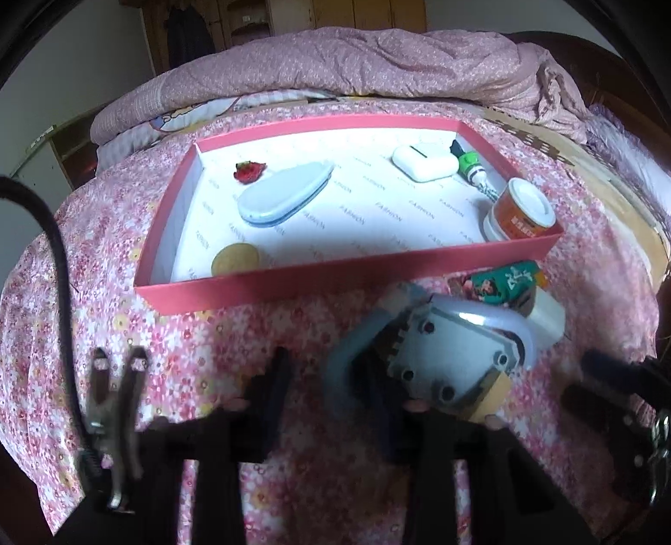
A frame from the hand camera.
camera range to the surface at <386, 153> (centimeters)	23
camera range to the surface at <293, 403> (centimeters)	11
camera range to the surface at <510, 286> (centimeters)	14
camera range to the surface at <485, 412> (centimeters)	9
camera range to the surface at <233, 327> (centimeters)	13
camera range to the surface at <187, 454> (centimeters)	6
